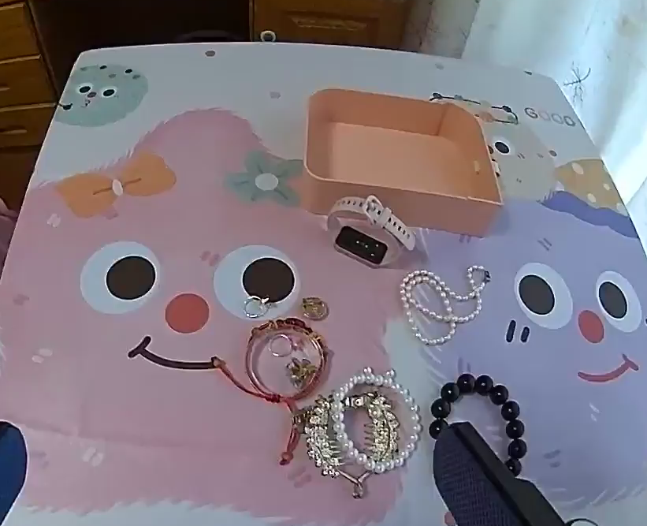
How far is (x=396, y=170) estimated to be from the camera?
0.473m

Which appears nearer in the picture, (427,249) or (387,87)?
(427,249)

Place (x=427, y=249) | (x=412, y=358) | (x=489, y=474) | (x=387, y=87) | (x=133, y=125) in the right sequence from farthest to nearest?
(x=387, y=87) → (x=133, y=125) → (x=427, y=249) → (x=412, y=358) → (x=489, y=474)

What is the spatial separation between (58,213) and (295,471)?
306mm

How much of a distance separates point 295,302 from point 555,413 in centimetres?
24.1

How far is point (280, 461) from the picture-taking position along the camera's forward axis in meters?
0.312

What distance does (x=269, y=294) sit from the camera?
1.253 ft

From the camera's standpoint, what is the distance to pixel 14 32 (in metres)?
0.866

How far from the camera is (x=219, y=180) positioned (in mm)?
438

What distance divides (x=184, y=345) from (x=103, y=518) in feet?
0.469

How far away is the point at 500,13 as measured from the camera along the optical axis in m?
0.626

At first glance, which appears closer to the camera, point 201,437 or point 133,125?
point 201,437

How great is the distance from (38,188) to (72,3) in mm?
886

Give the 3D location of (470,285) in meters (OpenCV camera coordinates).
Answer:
(0.130, 0.018, 0.413)

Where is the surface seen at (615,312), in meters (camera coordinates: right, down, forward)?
(0.301, 0.044, 0.427)

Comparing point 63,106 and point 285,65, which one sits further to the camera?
point 285,65

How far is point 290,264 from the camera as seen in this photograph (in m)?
0.400

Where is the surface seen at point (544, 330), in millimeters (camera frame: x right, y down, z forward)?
(202, 56, 402)

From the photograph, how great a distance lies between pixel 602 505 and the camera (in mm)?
324

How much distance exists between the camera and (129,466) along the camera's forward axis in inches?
11.60

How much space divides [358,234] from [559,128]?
0.357m

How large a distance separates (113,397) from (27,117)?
1114mm

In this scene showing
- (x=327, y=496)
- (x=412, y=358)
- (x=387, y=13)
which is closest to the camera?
(x=327, y=496)
